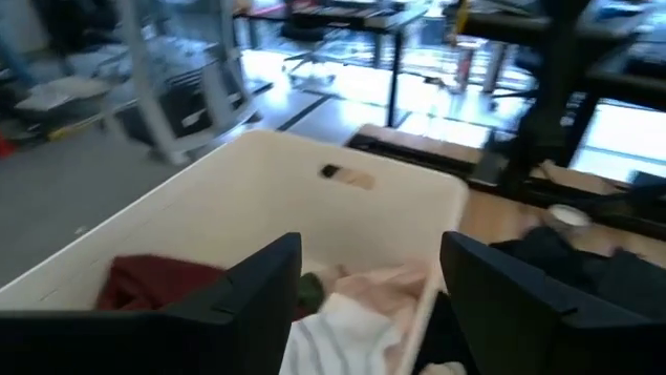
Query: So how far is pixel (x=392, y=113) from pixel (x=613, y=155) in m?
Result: About 1.47 metres.
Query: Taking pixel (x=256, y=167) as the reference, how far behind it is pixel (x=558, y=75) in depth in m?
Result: About 0.08 metres.
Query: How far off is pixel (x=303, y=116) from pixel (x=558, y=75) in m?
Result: About 2.37 metres.
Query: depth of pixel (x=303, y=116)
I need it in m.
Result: About 2.82 metres.
